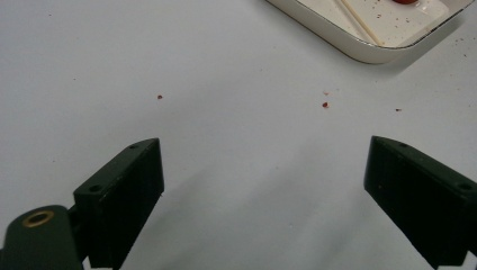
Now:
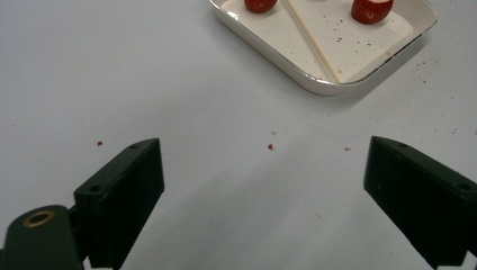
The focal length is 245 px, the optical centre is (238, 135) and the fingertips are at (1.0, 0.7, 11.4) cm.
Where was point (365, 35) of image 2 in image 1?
[402, 13]
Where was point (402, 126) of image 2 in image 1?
[448, 92]
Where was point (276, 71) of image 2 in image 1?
[320, 41]
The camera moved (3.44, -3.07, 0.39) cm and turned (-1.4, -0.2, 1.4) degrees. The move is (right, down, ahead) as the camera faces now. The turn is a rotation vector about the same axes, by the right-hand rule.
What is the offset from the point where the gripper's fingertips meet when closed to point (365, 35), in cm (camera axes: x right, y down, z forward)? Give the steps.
Same point in image 1: (402, 13)
Lens distortion: small
Without the rotation = (402, 13) rotated by (1.4, 0.2, -1.4) degrees = (402, 1)
Shift in x = 402 - 365 = 37 px
Pixels from centre = 402 - 238 = 164 px
Depth = (focal length · move right - pixels from centre · move ahead) / shift = (245 · 3.44 - 164 · 0.39) / 37 = (842.8 - 63.96) / 37 = 778.84 / 37 = 21.0 cm
Right of the camera = (x - centre x) · depth / focal length = (365 - 238) · 21.0 / 245 = 10.9 cm
Down from the camera = (y - centre y) · depth / focal length = (35 - 135) · 21.0 / 245 = -8.6 cm
From the fingertips = (right, down, depth) - fingertips = (10.9, -8.6, 21.0) - (1.0, 0.7, 11.4) = (9.9, -9.3, 9.6) cm
Between the fingers? no
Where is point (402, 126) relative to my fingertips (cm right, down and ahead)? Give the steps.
Same point in image 1: (448, 92)
Lens distortion: small
Without the rotation = (448, 92) rotated by (1.4, 0.2, -1.4) degrees = (449, 80)
Shift in x = 449 - 402 = 47 px
Pixels from centre = 449 - 238 = 211 px
Depth = (focal length · move right - pixels from centre · move ahead) / shift = (245 · 3.44 - 211 · 0.39) / 47 = (842.8 - 82.29) / 47 = 760.51 / 47 = 16.2 cm
Right of the camera = (x - centre x) · depth / focal length = (402 - 238) · 16.2 / 245 = 10.8 cm
Down from the camera = (y - centre y) · depth / focal length = (126 - 135) · 16.2 / 245 = -0.6 cm
From the fingertips = (right, down, depth) - fingertips = (10.8, -0.6, 16.2) - (1.0, 0.7, 11.4) = (9.8, -1.3, 4.8) cm
Between the fingers? no
